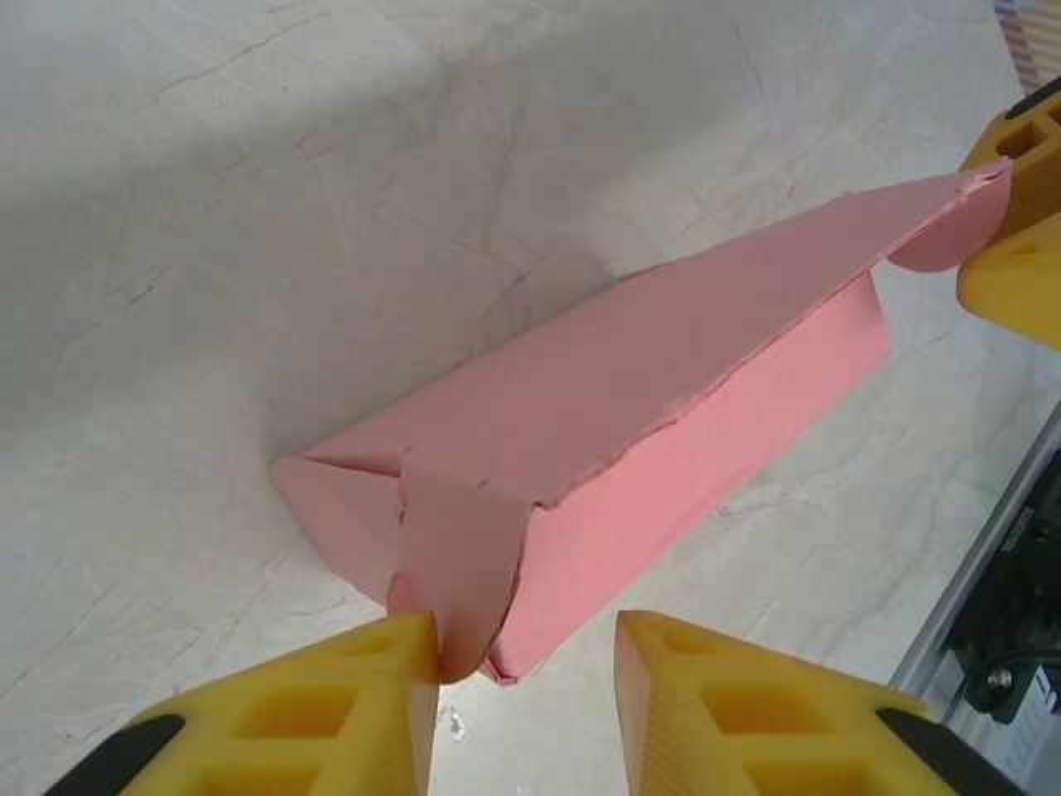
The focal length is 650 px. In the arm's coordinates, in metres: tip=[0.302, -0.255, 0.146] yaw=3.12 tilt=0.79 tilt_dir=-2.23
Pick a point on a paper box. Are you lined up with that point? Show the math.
Paper box: at (503, 498)
Going straight down, the gripper lands at: (317, 570)
Offset right in the picture ≈ -0.007 m (measured in the arm's xy plane; from this camera angle, the point appears right of the landing spot)
Offset up in the picture ≈ 0.021 m
Picture right, in the arm's axes = (cos(yaw), sin(yaw)) = (cos(3.12), sin(3.12)) = (-1.000, 0.022)
Picture up, in the arm's axes = (-sin(yaw), cos(yaw)) = (-0.022, -1.000)
Move = offset right * picture right + offset up * picture up = -0.007 * (-1.000, 0.022) + 0.021 * (-0.022, -1.000) = (0.007, -0.021) m
New position = tip + move = (0.302, -0.255) + (0.007, -0.021) = (0.309, -0.276) m
Distance to move = sqrt(0.007^2 + (-0.021)^2) = 0.022 m
Lined up (within 0.02 m)? 0.022 >= 0.02, so no
